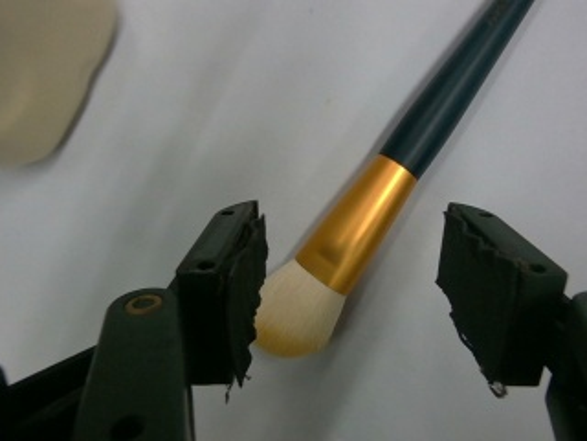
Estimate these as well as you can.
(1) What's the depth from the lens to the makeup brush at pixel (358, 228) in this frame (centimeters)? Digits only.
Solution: 13.0
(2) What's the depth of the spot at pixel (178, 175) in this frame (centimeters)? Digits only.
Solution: 15.4
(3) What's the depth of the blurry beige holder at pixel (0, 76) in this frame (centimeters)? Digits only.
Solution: 11.8
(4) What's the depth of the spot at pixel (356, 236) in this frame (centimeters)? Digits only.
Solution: 13.0
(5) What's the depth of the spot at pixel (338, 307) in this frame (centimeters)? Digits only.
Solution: 13.2
